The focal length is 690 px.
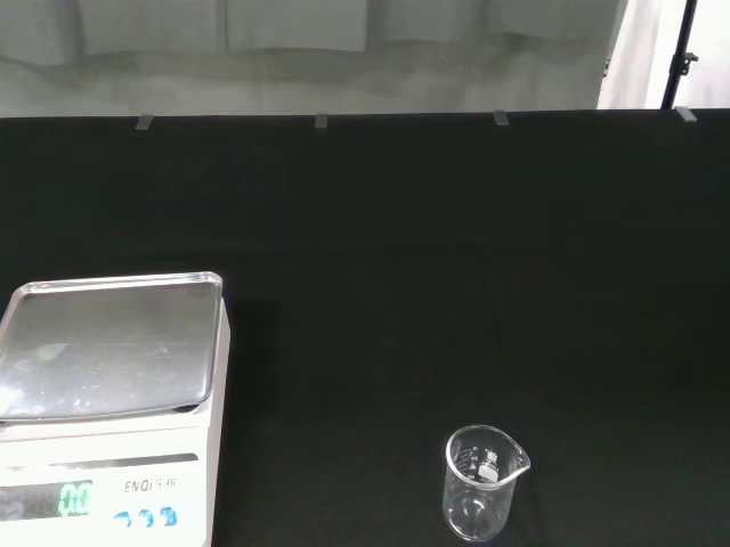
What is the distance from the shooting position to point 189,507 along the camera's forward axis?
1.672 feet

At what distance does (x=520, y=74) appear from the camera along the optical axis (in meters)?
1.086

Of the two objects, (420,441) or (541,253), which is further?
(541,253)

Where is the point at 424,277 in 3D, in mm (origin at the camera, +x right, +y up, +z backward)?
(62, -3, -757)

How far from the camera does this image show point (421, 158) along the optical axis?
0.946m

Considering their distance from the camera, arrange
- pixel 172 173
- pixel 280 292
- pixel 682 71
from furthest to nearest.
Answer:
1. pixel 682 71
2. pixel 172 173
3. pixel 280 292

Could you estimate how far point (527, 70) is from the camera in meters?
1.083

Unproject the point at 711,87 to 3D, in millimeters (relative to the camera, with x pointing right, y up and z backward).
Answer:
(570, 312, -1169)

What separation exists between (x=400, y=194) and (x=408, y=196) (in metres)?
0.011

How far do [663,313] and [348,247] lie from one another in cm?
34.1

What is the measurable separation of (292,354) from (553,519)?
0.275 m

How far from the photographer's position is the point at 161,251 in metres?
0.791

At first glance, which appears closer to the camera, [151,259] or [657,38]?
[151,259]

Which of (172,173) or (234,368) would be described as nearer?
(234,368)

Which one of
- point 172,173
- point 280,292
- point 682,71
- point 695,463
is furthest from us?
point 682,71

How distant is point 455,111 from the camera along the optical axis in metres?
1.106

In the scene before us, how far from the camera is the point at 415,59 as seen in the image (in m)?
1.068

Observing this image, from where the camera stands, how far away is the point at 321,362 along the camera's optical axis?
662mm

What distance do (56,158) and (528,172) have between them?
2.064 feet

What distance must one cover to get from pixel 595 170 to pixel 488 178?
0.145 m

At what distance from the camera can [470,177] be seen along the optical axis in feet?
2.992

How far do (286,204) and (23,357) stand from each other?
376 mm

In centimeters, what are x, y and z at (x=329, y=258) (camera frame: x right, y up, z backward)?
(-4.4, 1.9, -78.3)
